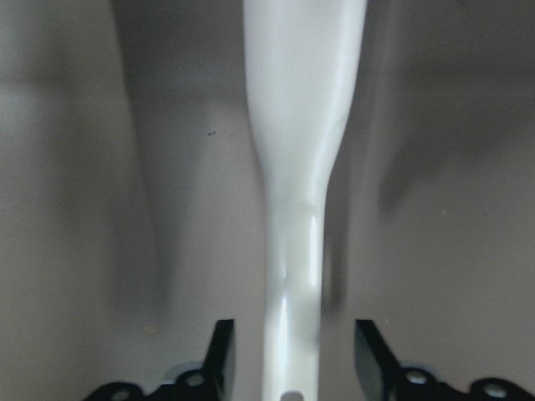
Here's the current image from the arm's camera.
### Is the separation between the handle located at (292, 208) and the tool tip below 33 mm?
no

